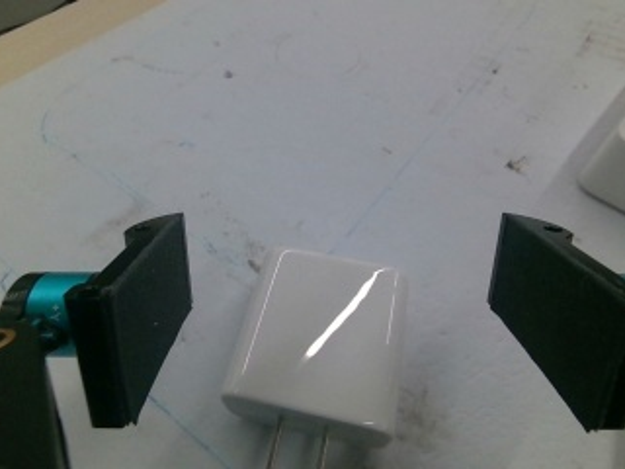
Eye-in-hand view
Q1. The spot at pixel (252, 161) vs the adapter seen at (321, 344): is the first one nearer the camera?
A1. No.

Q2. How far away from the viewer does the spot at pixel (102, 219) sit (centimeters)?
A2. 17.6 cm, roughly.

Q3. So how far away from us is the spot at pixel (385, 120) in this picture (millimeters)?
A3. The camera is 216 mm from the spot at pixel (385, 120).

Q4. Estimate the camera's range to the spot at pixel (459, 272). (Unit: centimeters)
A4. I'd estimate 16.4 cm.

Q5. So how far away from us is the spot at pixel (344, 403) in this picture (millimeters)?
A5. Approximately 108 mm.

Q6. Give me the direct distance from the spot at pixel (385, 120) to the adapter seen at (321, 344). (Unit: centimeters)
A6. Close to 13.8 cm.

